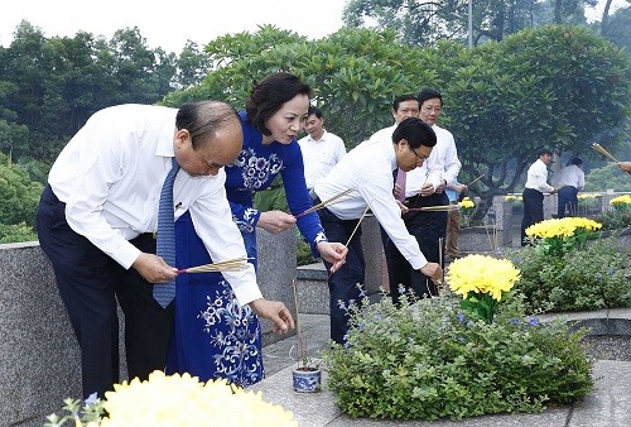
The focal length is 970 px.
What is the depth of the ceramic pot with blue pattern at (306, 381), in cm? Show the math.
Edges: (292, 380), (321, 380)
Physical span ~ 11.2 cm
Span in pixels = 321 - 292 = 29 px
Depth = focal length * physical span / span in pixels = 970 * 11.2 / 29 = 374.6 cm
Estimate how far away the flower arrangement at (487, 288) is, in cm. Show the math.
Edges: (507, 259), (469, 316)
Physical span ~ 27.1 cm
Span in pixels = sqrt((507 - 469)**2 + (316 - 259)**2) = 69 px
Depth = focal length * physical span / span in pixels = 970 * 27.1 / 69 = 381.0 cm
